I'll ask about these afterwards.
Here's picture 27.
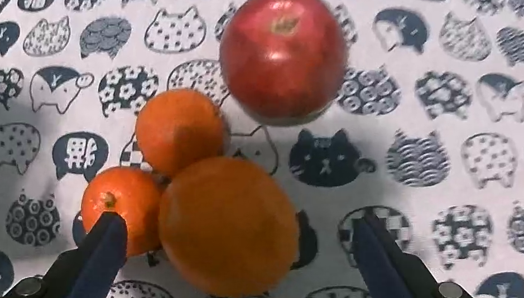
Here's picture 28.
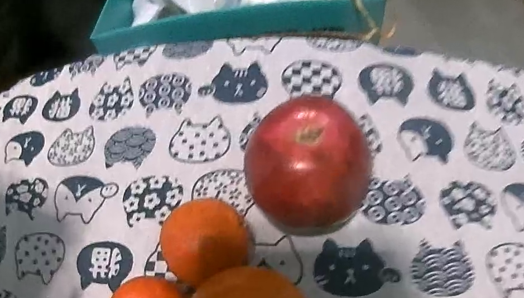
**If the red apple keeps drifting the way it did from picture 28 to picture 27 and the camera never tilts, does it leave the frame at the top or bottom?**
Top.

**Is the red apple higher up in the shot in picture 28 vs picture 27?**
No.

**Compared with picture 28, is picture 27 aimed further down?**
Yes.

